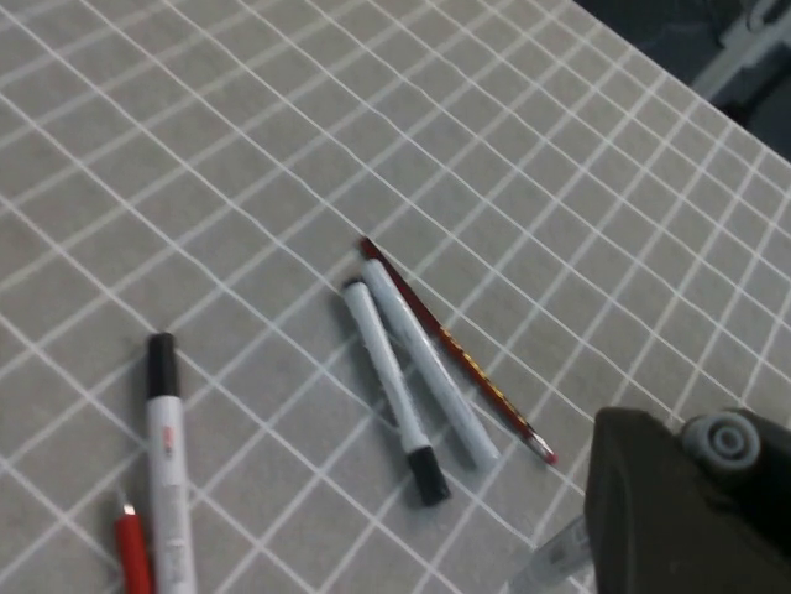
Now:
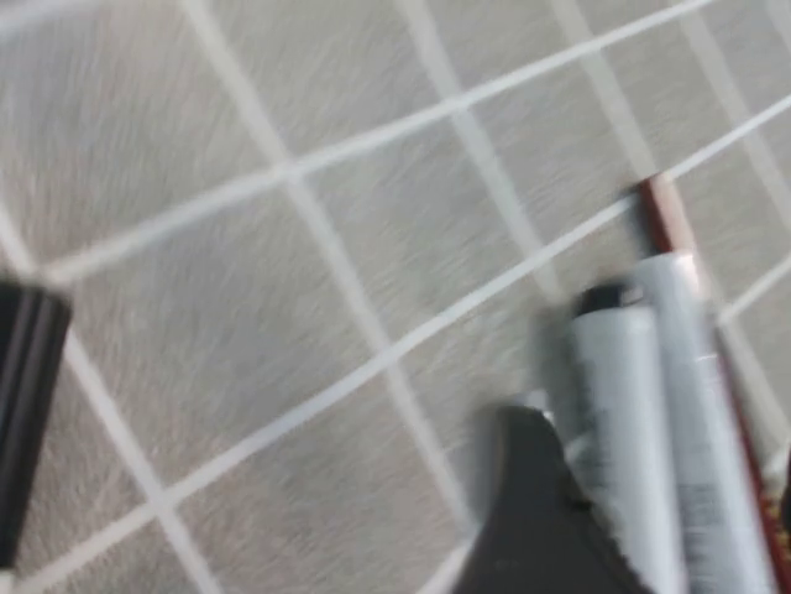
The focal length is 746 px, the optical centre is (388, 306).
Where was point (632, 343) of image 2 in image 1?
[360, 296]
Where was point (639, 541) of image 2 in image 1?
[378, 358]
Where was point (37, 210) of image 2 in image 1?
[156, 318]
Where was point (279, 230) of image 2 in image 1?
[226, 300]
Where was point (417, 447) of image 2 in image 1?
[294, 352]
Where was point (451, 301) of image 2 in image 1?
[293, 304]
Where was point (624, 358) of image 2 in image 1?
[358, 302]
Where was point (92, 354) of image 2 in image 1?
[184, 351]
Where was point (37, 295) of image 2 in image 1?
[166, 336]
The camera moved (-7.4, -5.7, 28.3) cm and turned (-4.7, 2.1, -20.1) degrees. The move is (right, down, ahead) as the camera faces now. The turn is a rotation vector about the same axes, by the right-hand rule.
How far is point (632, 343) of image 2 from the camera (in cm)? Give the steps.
In image 1: (360, 296)
Lens distortion: small
Corrected for the turn = (360, 296) rotated by (4.7, -2.1, 20.1) degrees = (349, 222)
Shift in x = 349 − 632 = -283 px
Pixels from centre = 349 − 388 = -39 px
Depth = (focal length × move right − pixels from centre × move ahead) / shift = (746 × (-7.4) − (-39) × 28.3) / (-283) = (-5520.4 − (-1103.7)) / (-283) = -4416.7 / (-283) = 15.6 cm
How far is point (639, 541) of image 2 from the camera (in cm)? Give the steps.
In image 1: (378, 358)
Lens distortion: small
Corrected for the turn = (378, 358) rotated by (4.7, -2.1, 20.1) degrees = (345, 287)
Shift in x = 345 − 639 = -294 px
Pixels from centre = 345 − 388 = -43 px
Depth = (focal length × move right − pixels from centre × move ahead) / shift = (746 × (-7.4) − (-43) × 28.3) / (-294) = (-5520.4 − (-1216.9)) / (-294) = -4303.5 / (-294) = 14.6 cm
